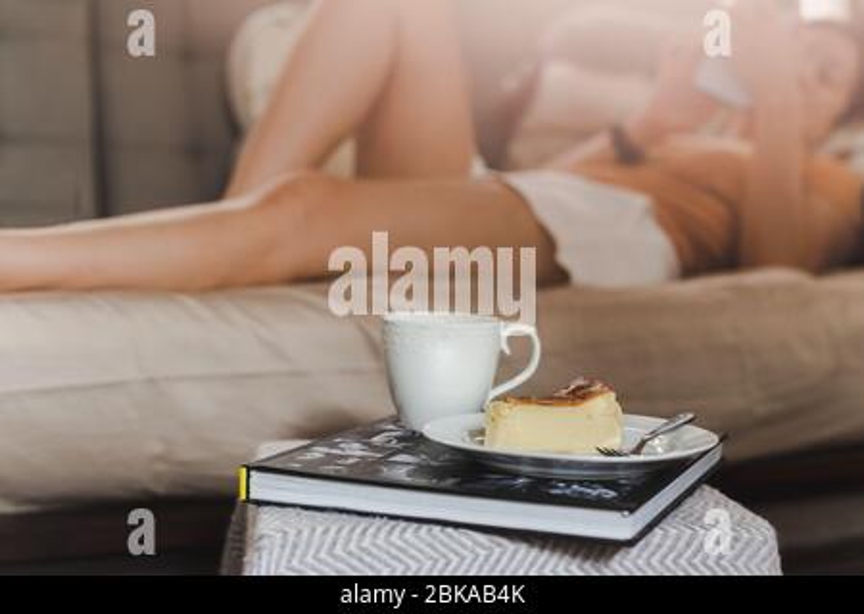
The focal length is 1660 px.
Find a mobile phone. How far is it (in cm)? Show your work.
Pixel: (722, 83)
Opposite edges: (701, 64), (747, 106)
Apparent span = √((747 - 701)² + (106 - 64)²) = 62 px
Actual span ≈ 9.8 cm
Depth = focal length × actual span / apparent span = 1660 × 9.8 / 62 = 262.4 cm
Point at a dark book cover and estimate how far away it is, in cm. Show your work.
Pixel: (452, 471)
Opposite edges: (248, 467), (671, 482)
Apparent span = √((671 - 248)² + (482 - 467)²) = 423 px
Actual span ≈ 27.7 cm
Depth = focal length × actual span / apparent span = 1660 × 27.7 / 423 = 108.7 cm
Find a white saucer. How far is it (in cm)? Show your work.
Pixel: (576, 463)
Opposite edges: (423, 432), (719, 444)
Apparent span = √((719 - 423)² + (444 - 432)²) = 296 px
Actual span ≈ 19.4 cm
Depth = focal length × actual span / apparent span = 1660 × 19.4 / 296 = 108.8 cm
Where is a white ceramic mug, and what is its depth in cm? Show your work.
Pixel: (448, 363)
Opposite edges: (388, 375), (540, 346)
Apparent span = √((540 - 388)² + (375 - 346)²) = 155 px
Actual span ≈ 11.0 cm
Depth = focal length × actual span / apparent span = 1660 × 11.0 / 155 = 117.8 cm
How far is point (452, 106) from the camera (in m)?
2.294
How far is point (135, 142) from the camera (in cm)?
248.1
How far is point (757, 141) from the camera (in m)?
2.483
